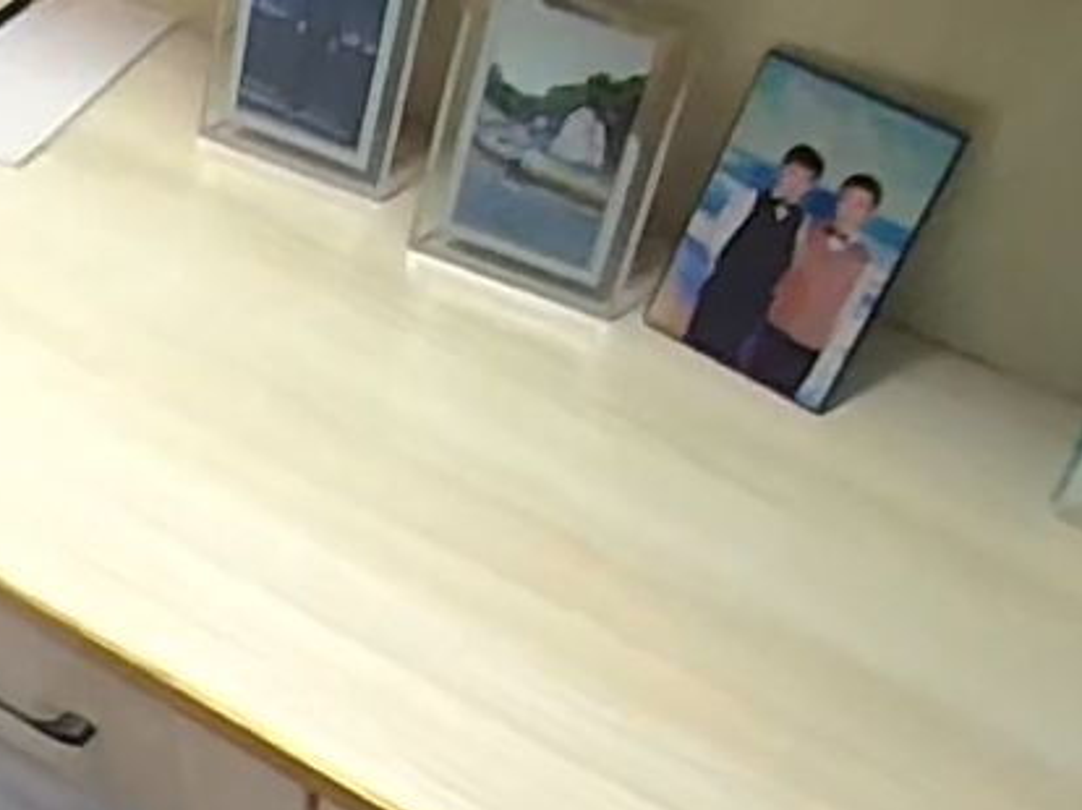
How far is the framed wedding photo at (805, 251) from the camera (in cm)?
91.3
